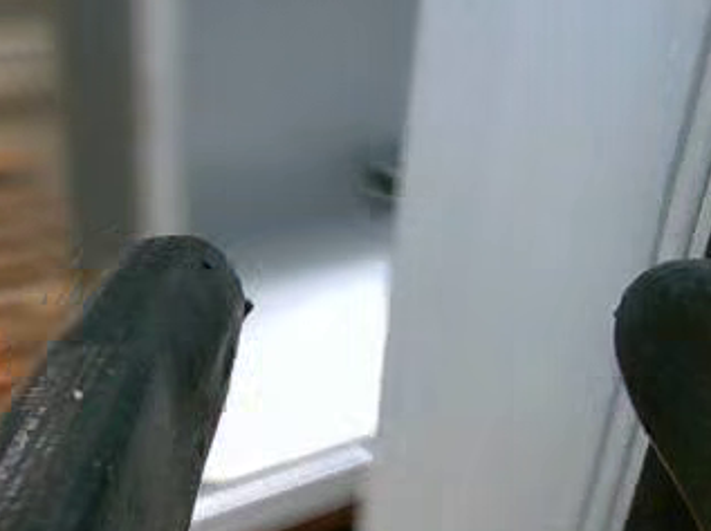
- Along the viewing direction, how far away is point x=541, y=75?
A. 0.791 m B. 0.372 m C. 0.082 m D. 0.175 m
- D
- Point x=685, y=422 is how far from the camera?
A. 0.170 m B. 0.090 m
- B
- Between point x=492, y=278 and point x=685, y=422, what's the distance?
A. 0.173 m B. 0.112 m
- B
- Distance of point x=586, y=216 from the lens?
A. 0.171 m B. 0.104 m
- A
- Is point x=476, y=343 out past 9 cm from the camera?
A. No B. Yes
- B
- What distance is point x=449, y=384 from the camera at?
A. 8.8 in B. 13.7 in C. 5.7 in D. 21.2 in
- A
